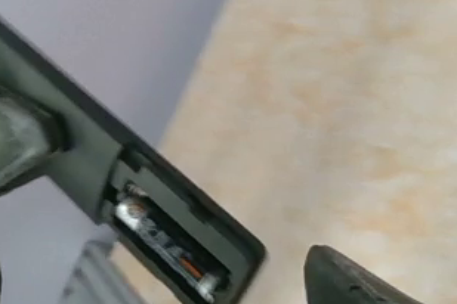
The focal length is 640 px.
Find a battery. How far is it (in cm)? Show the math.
Location: (135, 213)
Endpoints: (120, 197), (219, 290)
Span in pixels = sqrt((219 - 120)^2 + (290 - 197)^2) = 136 px
Real span: about 4.4 cm
Depth = focal length * real span / span in pixels = 640 * 4.4 / 136 = 20.7 cm
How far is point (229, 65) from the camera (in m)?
0.700
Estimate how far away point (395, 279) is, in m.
0.445
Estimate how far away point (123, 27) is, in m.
0.770
